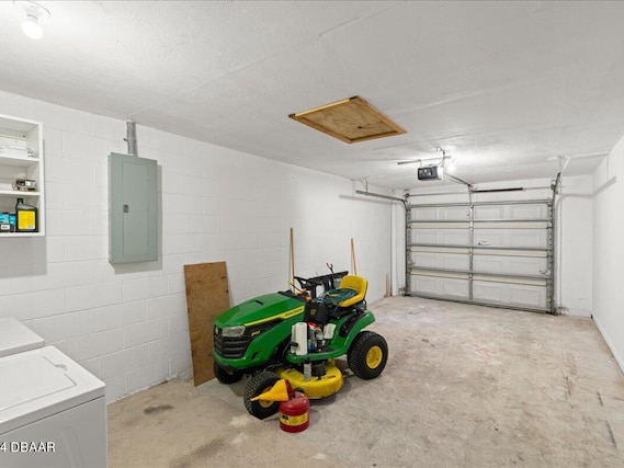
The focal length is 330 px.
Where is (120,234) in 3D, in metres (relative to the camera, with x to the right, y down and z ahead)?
(-1.61, 0.00, 2.77)

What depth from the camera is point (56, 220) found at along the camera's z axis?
8.21ft

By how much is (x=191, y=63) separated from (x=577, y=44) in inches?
80.6

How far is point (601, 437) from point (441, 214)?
16.5 feet

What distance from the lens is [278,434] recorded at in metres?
2.36

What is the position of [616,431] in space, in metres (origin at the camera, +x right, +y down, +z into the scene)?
(2.23, 1.45, 2.36)

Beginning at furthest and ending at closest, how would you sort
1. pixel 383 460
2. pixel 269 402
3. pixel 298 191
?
pixel 298 191 > pixel 269 402 > pixel 383 460

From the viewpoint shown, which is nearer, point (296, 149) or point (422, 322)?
point (296, 149)

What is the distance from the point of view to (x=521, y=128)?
9.95 feet

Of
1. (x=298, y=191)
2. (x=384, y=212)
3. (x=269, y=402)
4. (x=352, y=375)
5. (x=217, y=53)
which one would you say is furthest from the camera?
(x=384, y=212)

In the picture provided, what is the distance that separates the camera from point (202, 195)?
351 cm

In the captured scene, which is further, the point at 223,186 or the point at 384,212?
the point at 384,212

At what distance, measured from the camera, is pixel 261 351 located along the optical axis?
271 cm

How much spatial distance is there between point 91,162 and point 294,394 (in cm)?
246

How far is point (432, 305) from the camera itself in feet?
21.2

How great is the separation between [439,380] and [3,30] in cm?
395

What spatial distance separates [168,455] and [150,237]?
67.7 inches

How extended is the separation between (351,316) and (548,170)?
4.32 metres

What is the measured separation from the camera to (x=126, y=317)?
2.92m

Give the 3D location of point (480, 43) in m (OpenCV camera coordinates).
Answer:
(0.86, -0.97, 1.66)

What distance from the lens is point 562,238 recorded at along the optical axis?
572 cm

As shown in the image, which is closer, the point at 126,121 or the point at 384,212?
the point at 126,121

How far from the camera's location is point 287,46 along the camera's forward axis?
169cm
